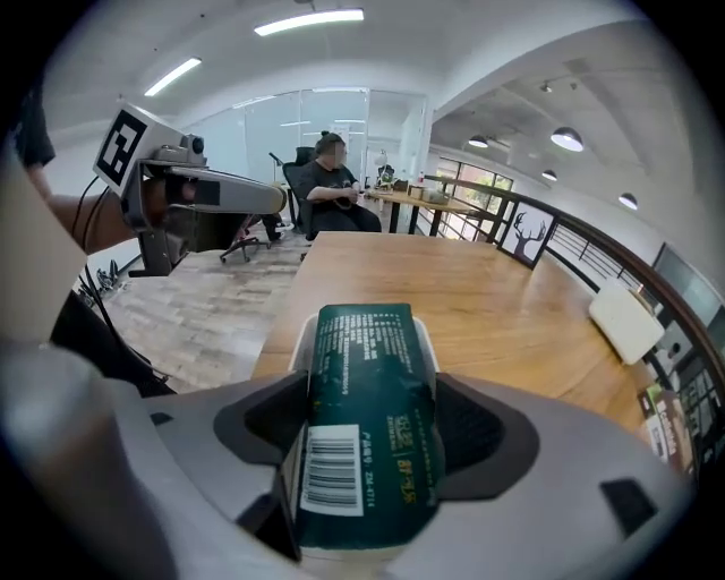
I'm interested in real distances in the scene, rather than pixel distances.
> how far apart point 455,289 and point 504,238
Straight line: 38.5 cm.
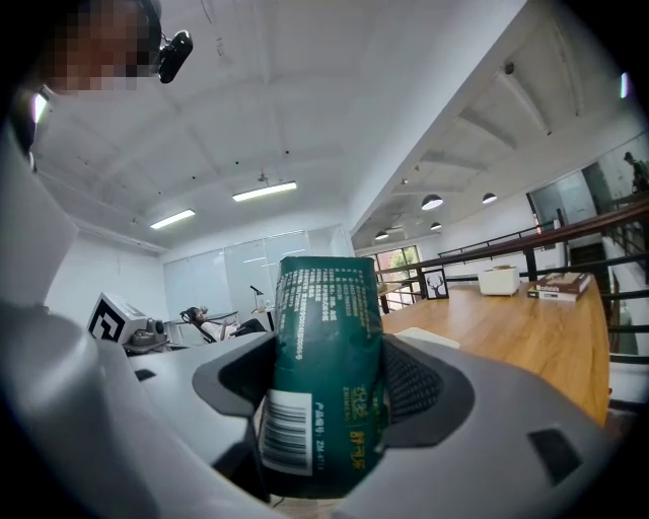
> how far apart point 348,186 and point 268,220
Straight line: 221.4 cm.
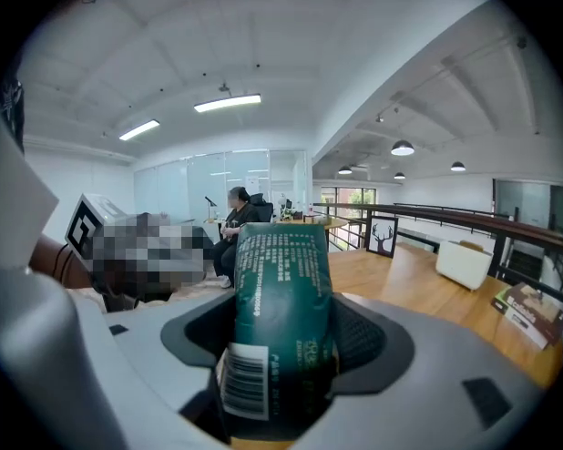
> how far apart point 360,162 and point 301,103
Straight line: 358.6 cm.
